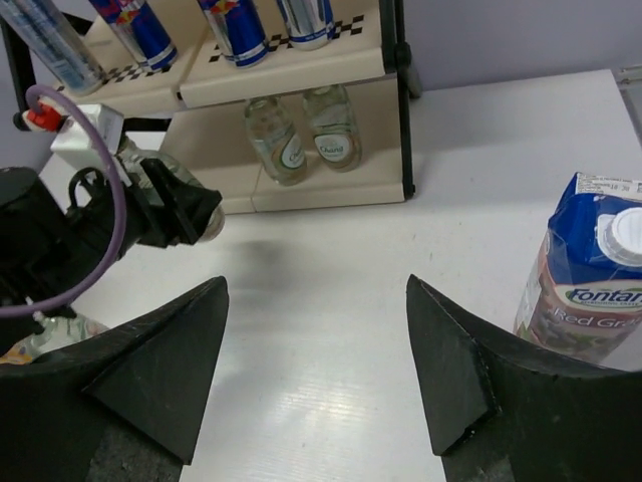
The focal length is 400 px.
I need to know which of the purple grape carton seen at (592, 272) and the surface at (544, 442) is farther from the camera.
The purple grape carton seen at (592, 272)
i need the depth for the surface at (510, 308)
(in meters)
0.442 m
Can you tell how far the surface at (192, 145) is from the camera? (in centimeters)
72.0 cm
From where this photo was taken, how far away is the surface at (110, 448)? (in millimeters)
74 mm
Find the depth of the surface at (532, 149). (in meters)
0.551 m
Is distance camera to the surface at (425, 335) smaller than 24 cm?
Yes
